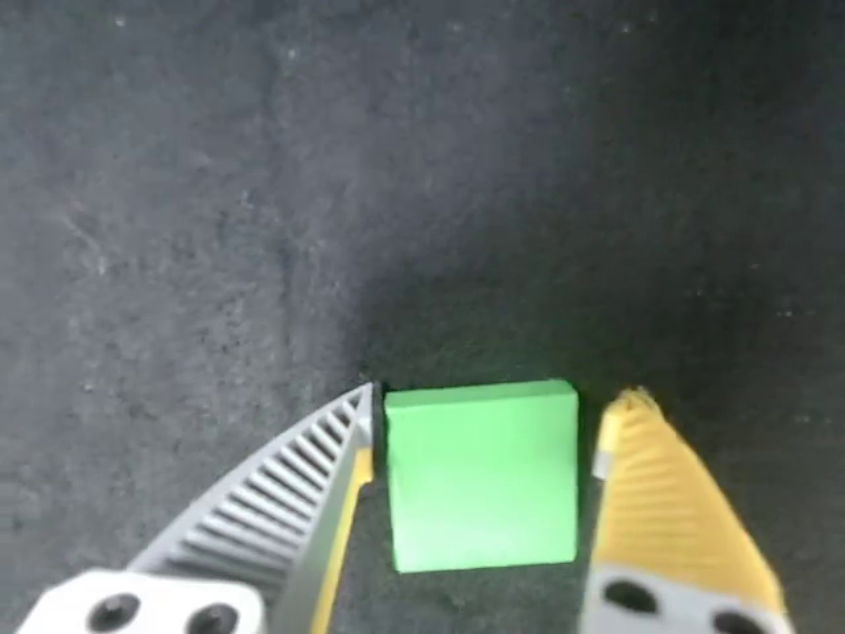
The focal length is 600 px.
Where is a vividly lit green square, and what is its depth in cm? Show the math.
Location: (482, 476)
Edges: (388, 481), (577, 471)
Span in the image = sqrt((577 - 388)^2 + (481 - 471)^2) = 189 px
Real span: about 4.0 cm
Distance from the camera = focal length * real span / span in the image = 600 * 4.0 / 189 = 12.7 cm
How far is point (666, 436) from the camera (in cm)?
10.6
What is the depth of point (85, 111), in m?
0.119
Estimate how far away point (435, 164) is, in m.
0.120
